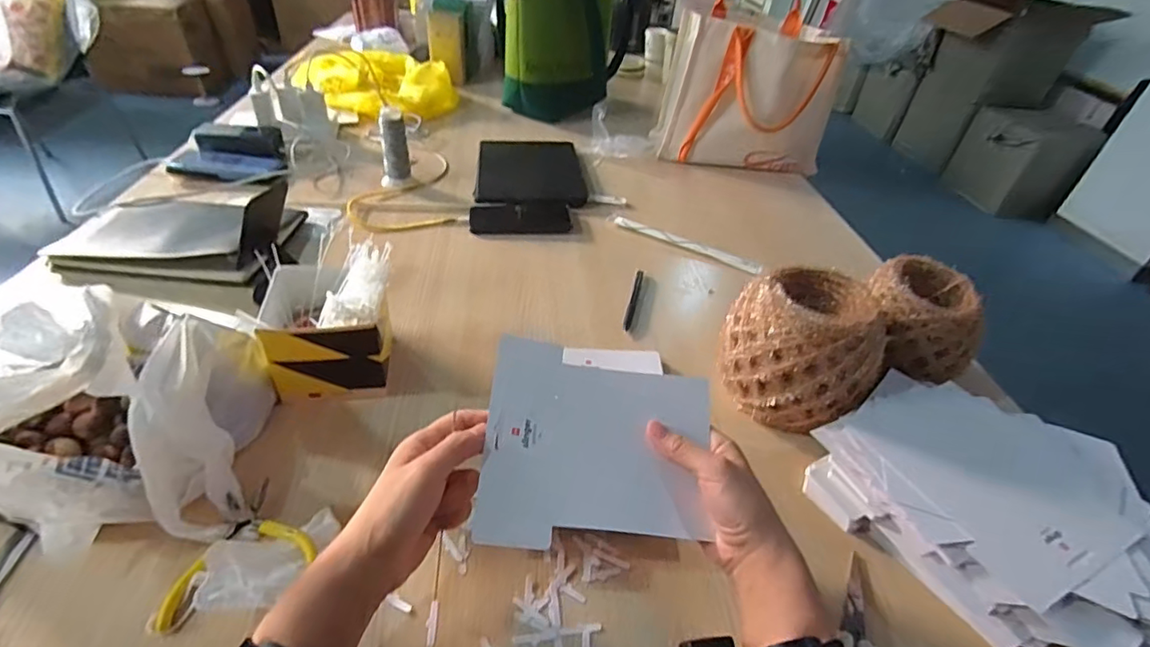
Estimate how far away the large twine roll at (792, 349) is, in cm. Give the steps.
Opposite edges: (718, 351), (886, 351)
Actual size across the view ≈ 17.4 cm
Size in the image = 886 - 718 = 168 px
Focal length ≈ 550 px
Distance = focal length · actual size / size in the image = 550 · 17.4 / 168 = 57.0 cm
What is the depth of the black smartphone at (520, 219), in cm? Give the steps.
Opposite edges: (468, 220), (571, 218)
Actual size across the view ≈ 16.3 cm
Size in the image = √((571 - 468)² + (220 - 218)²) = 103 px
Distance = focal length · actual size / size in the image = 550 · 16.3 / 103 = 87.0 cm
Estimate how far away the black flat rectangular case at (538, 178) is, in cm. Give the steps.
Opposite edges: (477, 170), (585, 175)
Actual size across the view ≈ 19.6 cm
Size in the image = √((585 - 477)² + (175 - 170)²) = 108 px
Distance = focal length · actual size / size in the image = 550 · 19.6 / 108 = 99.8 cm
